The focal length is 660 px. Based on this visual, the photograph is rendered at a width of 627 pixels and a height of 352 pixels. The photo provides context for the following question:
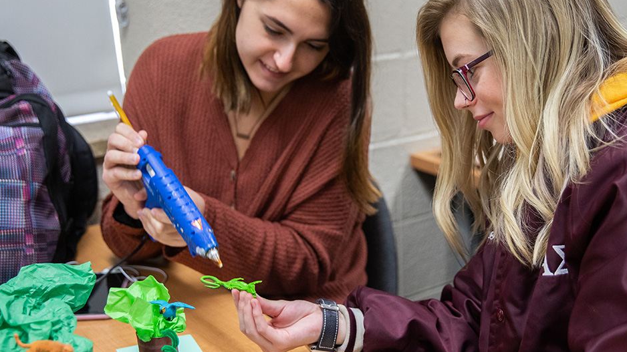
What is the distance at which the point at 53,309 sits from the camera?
70cm

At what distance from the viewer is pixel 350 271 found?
1.40m

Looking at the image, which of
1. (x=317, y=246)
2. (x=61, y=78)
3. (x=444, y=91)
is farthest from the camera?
(x=61, y=78)

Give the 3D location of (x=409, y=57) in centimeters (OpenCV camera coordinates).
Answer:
(28, -35, 194)

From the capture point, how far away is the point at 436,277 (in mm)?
2248

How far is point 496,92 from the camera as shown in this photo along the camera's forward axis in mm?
884

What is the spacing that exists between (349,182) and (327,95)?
0.63ft

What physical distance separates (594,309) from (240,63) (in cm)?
87

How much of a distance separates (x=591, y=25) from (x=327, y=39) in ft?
1.70

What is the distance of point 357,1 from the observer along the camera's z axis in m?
1.23

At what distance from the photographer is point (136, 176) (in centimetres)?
111

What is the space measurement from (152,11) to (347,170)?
60 centimetres

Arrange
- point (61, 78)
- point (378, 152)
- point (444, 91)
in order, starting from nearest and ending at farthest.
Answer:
point (444, 91) → point (61, 78) → point (378, 152)

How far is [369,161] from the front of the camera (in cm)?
195

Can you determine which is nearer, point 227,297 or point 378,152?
point 227,297

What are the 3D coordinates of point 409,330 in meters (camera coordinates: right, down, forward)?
(0.14, 0.23, 0.98)

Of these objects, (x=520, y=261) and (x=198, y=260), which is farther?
(x=198, y=260)

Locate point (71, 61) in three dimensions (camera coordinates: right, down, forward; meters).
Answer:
(-0.58, -0.28, 1.60)

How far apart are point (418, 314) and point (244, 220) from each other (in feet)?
1.33

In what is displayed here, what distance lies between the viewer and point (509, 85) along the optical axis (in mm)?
851

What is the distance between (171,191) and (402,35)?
3.60ft

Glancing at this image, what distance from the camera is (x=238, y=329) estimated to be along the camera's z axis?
107cm

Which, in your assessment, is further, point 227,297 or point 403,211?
point 403,211
